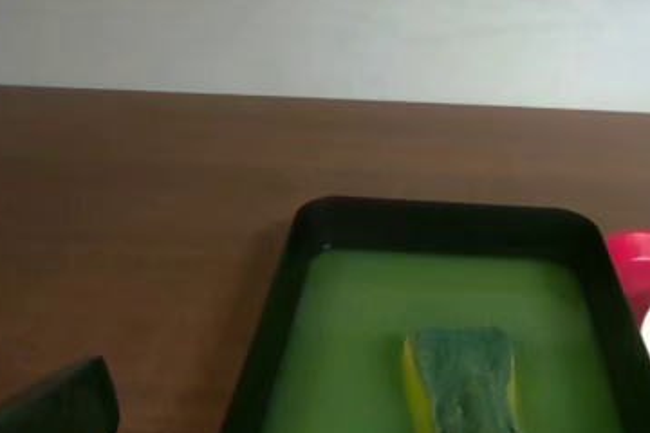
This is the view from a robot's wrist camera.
(1) Determine if the end effector, advanced 28 cm along its pointing direction, would still be short of the sponge at (464, 403).
Solution: No
(2) Which way should you move, and how far in each direction, so you point directly at the sponge at (464, 403)? Answer in cm. No need to be exact.
Solution: right 3, down 13
